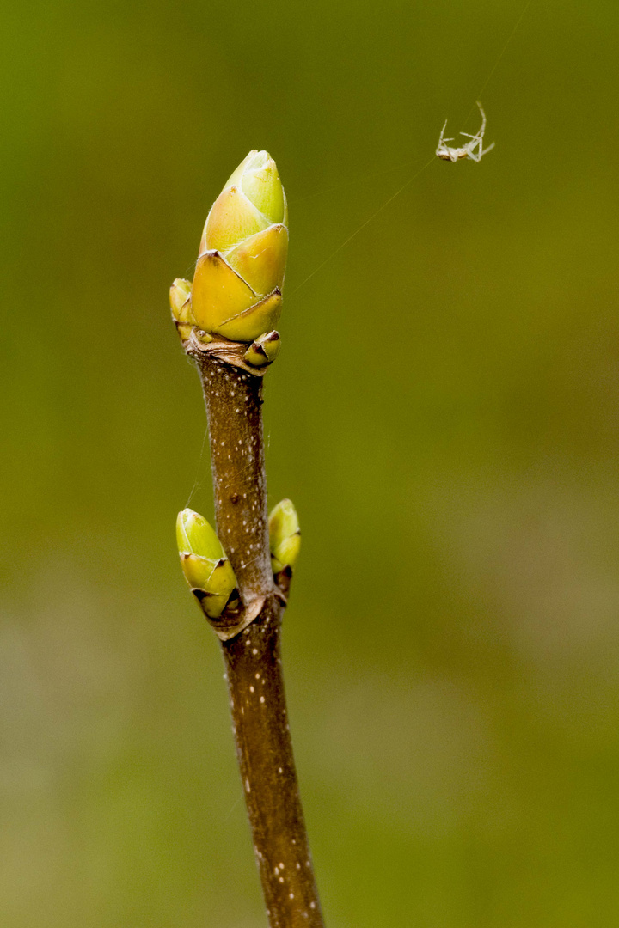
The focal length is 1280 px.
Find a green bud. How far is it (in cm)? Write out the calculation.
Pixel: (242, 253)
Endpoints: (229, 337), (260, 151)
Span in the image = sqrt((260 - 229)^2 + (337 - 151)^2) = 189 px
True span ≈ 1.2 cm
Distance from the camera = focal length * true span / span in the image = 1280 * 1.2 / 189 = 8.1 cm
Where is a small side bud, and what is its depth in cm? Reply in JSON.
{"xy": [205, 564], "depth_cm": 8.9}
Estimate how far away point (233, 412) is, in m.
0.09
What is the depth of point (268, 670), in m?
0.09
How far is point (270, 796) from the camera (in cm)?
9.1
